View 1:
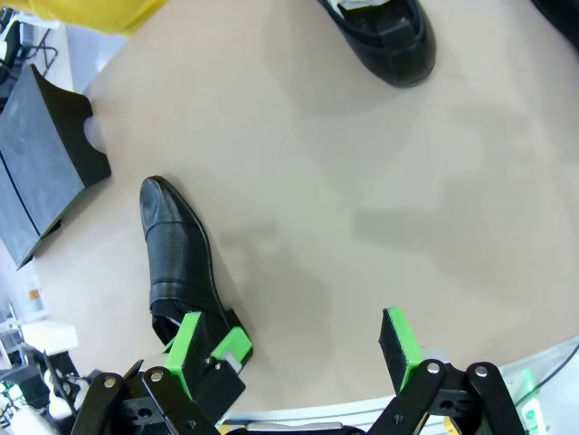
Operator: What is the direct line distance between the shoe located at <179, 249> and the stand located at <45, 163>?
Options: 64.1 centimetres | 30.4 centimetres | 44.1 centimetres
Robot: 30.4 centimetres
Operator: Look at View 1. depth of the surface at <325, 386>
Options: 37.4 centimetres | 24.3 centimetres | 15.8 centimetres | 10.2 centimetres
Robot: 37.4 centimetres
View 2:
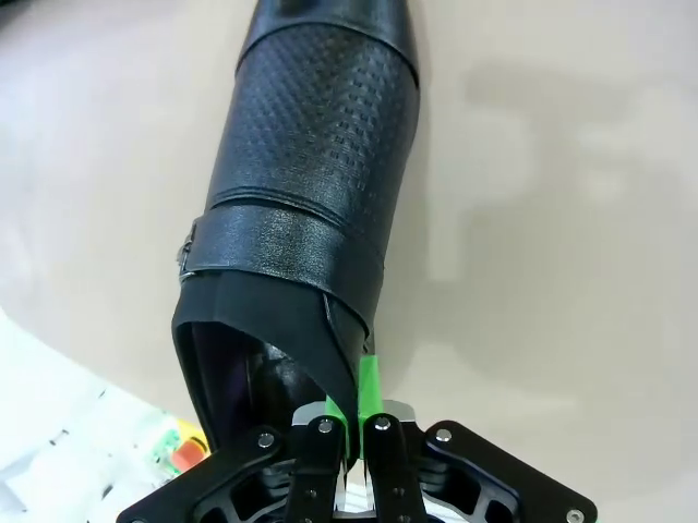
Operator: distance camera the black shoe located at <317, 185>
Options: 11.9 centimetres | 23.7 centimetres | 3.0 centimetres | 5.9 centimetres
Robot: 11.9 centimetres
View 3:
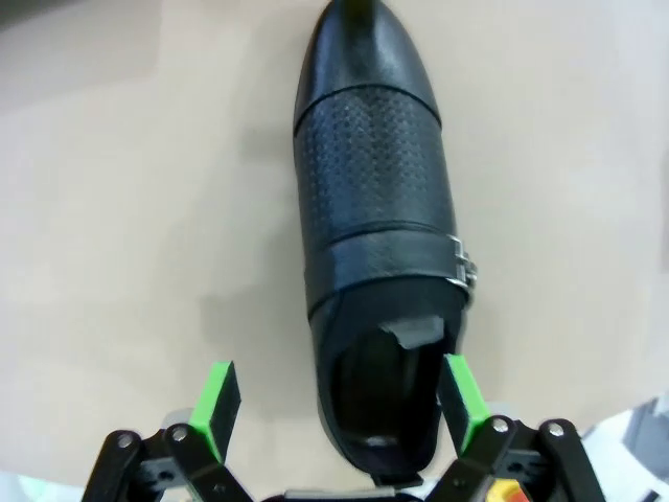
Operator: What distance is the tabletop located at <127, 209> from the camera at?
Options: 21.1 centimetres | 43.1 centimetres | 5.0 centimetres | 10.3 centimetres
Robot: 21.1 centimetres
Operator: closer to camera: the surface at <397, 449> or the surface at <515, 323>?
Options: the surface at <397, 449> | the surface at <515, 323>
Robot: the surface at <397, 449>
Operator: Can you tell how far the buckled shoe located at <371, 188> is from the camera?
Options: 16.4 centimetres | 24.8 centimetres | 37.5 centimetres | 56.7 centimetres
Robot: 16.4 centimetres
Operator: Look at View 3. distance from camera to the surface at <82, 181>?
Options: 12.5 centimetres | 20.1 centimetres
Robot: 20.1 centimetres
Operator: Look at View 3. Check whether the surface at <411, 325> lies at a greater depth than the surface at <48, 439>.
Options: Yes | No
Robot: No
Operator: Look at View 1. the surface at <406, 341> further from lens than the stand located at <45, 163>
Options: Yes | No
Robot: No
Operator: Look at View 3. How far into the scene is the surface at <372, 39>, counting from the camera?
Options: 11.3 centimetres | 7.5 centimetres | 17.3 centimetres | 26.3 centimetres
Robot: 17.3 centimetres
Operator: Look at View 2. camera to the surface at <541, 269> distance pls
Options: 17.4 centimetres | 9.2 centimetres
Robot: 17.4 centimetres
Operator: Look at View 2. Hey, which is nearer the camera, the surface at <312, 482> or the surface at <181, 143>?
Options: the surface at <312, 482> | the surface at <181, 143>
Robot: the surface at <312, 482>
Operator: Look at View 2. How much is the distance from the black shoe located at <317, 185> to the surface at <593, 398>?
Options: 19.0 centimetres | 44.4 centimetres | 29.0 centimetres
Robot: 19.0 centimetres
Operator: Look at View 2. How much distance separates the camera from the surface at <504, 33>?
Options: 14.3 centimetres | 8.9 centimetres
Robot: 14.3 centimetres
